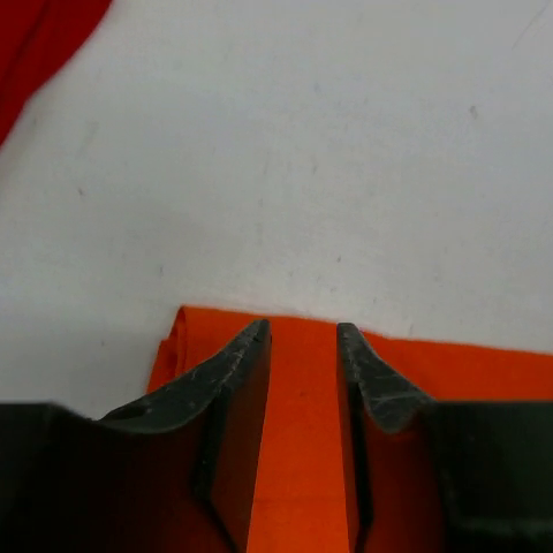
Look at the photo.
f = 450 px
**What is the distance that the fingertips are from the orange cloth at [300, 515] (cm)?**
16.6 centimeters.

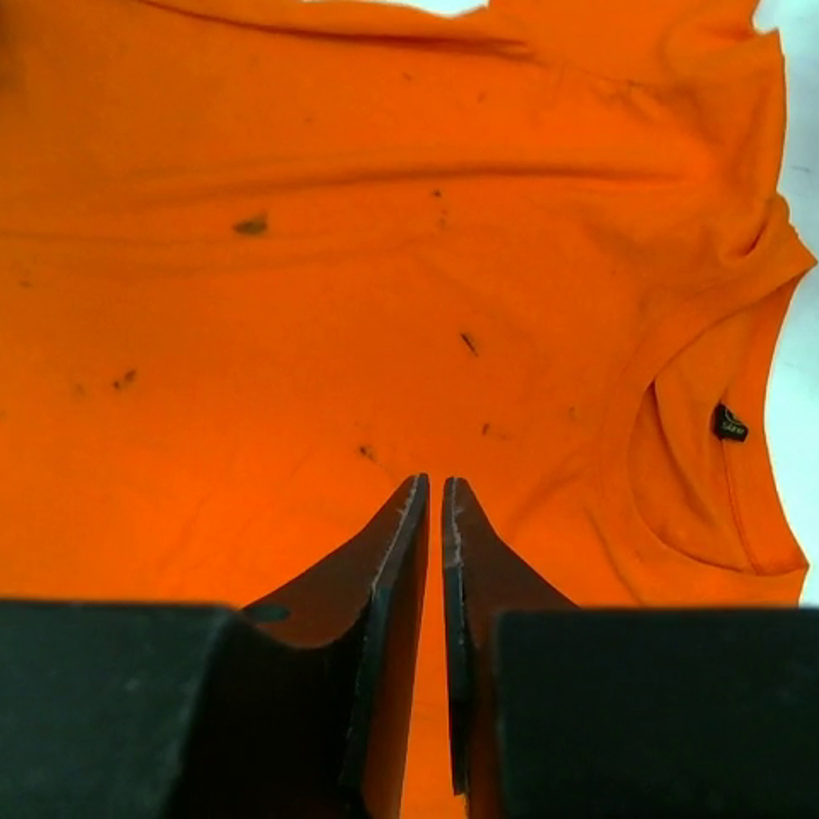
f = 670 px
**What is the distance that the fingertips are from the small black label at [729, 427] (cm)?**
22.3 centimeters.

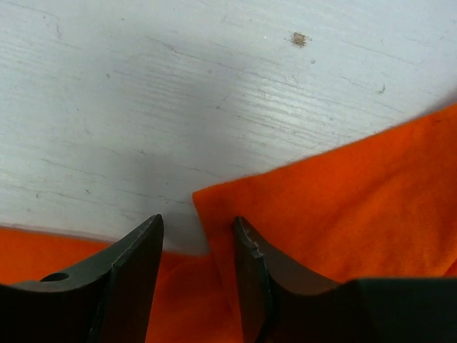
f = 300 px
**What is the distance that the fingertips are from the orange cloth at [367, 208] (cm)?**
8.2 centimeters.

